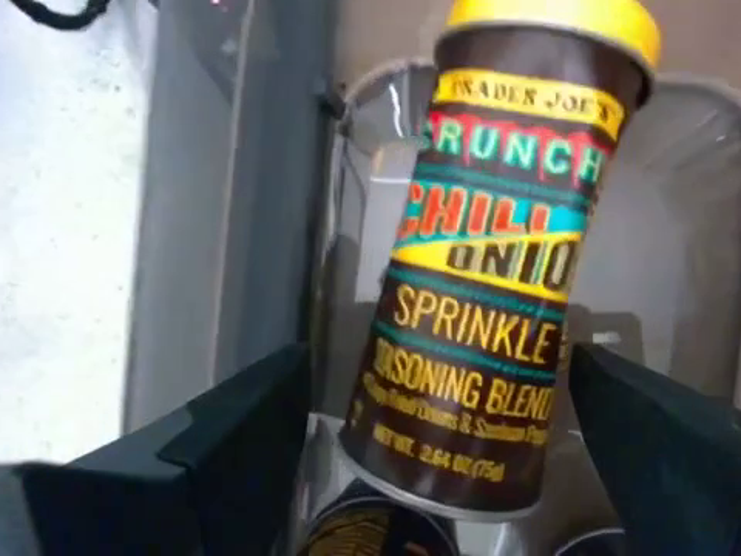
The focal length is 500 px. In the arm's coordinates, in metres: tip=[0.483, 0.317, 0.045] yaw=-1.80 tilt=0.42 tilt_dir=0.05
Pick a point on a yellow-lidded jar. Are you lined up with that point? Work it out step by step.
Yellow-lidded jar: at (496, 264)
Going straight down, the gripper lands at: (445, 370)
Gap right in the image ≈ 0.011 m
Gap up in the image ≈ 0.021 m
Image right, in the arm's axes = (cos(yaw), sin(yaw)) = (cos(-1.80), sin(-1.80)) = (-0.227, -0.974)
Image up, in the arm's axes = (-sin(yaw), cos(yaw)) = (0.974, -0.227)
Move = gap right × image right + gap up × image up = 0.011 × (-0.227, -0.974) + 0.021 × (0.974, -0.227) = (0.018, -0.015) m
New position = tip + move = (0.483, 0.317) + (0.018, -0.015) = (0.501, 0.302) m
Distance to move = √(0.018² + (-0.015)²) = 0.023 m
Lined up (within 0.02 m)? 0.023 ≥ 0.02, so no
